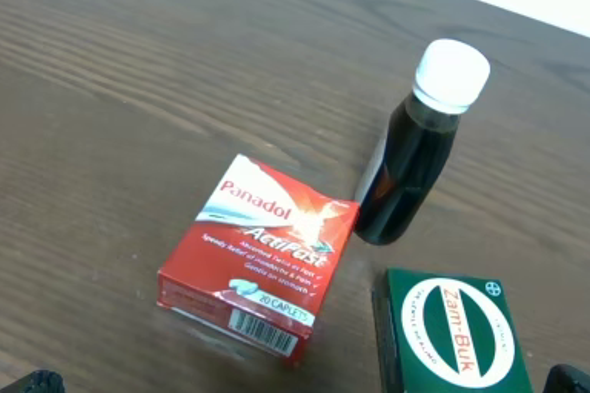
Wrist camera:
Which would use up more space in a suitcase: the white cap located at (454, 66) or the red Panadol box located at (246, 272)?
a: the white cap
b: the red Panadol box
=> b: the red Panadol box
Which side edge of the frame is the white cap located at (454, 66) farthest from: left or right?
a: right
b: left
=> b: left
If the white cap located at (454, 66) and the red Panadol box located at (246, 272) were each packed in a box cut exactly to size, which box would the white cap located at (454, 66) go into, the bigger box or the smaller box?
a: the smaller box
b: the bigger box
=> a: the smaller box
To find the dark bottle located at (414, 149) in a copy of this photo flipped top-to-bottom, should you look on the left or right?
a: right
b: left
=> a: right
